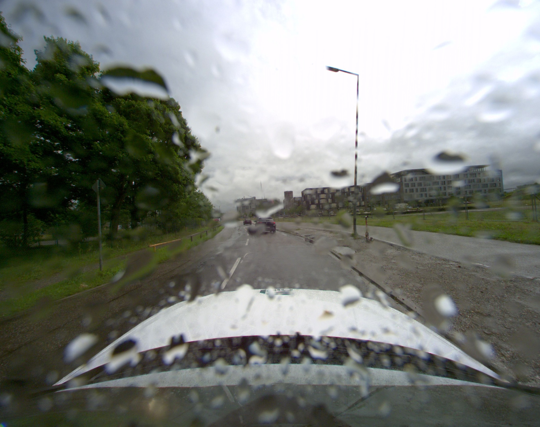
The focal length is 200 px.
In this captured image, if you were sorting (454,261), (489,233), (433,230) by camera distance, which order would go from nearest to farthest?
(454,261), (489,233), (433,230)

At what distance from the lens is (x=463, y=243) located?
685 cm

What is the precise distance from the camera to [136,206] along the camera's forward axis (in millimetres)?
26627

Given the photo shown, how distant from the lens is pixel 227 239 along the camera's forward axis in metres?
15.0

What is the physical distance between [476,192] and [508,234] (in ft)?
26.6

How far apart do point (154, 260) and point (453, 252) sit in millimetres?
10368

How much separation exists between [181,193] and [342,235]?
38.5 feet

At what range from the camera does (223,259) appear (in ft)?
23.9

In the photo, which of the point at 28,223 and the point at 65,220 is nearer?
the point at 28,223

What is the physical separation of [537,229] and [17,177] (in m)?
29.9

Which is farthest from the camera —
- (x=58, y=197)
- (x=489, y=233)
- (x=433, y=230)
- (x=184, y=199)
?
(x=58, y=197)

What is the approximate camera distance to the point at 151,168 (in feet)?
44.0

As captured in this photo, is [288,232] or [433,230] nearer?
[433,230]

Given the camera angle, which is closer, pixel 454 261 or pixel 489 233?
pixel 454 261

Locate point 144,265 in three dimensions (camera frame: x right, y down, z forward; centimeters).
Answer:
(-473, 191, 738)

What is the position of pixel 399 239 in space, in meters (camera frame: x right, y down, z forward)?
(5.47, 1.17, 8.76)

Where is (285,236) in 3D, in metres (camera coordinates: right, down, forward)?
(0.88, 1.81, 15.63)

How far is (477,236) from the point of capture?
7.69 metres

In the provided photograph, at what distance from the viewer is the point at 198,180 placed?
19872mm

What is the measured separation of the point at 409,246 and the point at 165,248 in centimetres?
1148

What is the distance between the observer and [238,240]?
1347 cm

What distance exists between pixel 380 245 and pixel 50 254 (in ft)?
63.5

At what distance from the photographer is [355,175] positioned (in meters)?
10.9
